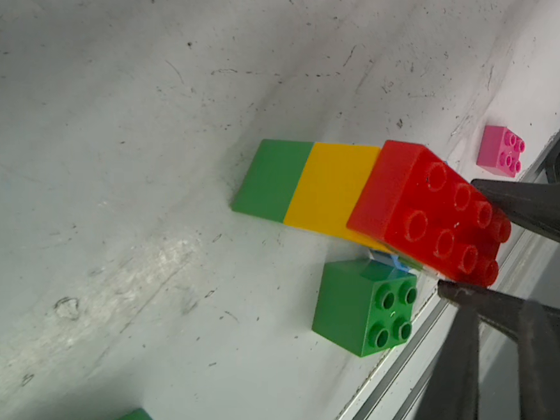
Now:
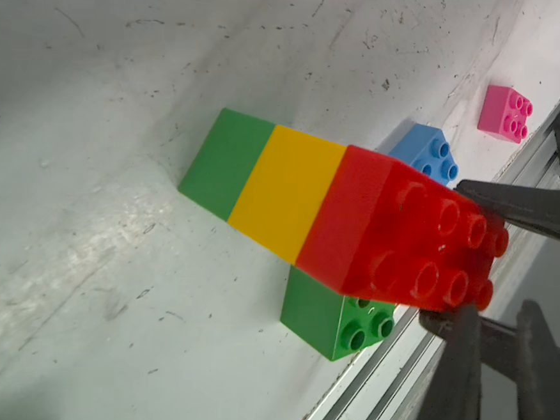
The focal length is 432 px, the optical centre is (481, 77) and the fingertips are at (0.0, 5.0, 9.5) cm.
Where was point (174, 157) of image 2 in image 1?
[238, 179]
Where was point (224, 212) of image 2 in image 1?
[278, 214]
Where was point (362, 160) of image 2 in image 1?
[397, 149]
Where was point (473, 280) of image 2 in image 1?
[481, 258]
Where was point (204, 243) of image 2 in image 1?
[256, 254]
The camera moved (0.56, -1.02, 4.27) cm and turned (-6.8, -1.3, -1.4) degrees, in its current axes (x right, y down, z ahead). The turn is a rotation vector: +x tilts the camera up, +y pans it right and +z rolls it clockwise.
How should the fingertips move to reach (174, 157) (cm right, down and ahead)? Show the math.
In image 1: (238, 179)
Lens distortion: small
Without the rotation = (238, 179) rotated by (6.8, 1.3, 1.4) degrees = (254, 120)
Parallax in x = 254 − 174 = 80 px
Pixels from centre = 254 − 481 = -227 px
Depth = (focal length × move right − pixels from centre × move ahead) / parallax = (432 × 0.56 − (-227) × 4.27) / 80 = (241.92 − (-969.29)) / 80 = 1211.21 / 80 = 15.1 cm
Right of the camera ≈ -10.8 cm
Down from the camera ≈ 2.6 cm
Offset = (right, down, depth) − fingertips = (-10.8, 2.6, 15.1) − (0.0, 5.0, 9.5) = (-10.8, -2.4, 5.6) cm
Would closing now pinch that exact spot? no
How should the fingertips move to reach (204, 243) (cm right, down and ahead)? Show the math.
In image 1: (256, 254)
Lens distortion: small
Without the rotation = (256, 254) rotated by (6.8, 1.3, 1.4) degrees = (273, 190)
Parallax in x = 273 − 204 = 69 px
Pixels from centre = 273 − 481 = -208 px
Depth = (focal length × move right − pixels from centre × move ahead) / parallax = (432 × 0.56 − (-208) × 4.27) / 69 = (241.92 − (-888.16)) / 69 = 1130.08 / 69 = 16.4 cm
Right of the camera ≈ -10.6 cm
Down from the camera ≈ 5.9 cm
Offset = (right, down, depth) − fingertips = (-10.6, 5.9, 16.4) − (0.0, 5.0, 9.5) = (-10.6, 0.9, 6.9) cm
Would closing now pinch that exact spot? no
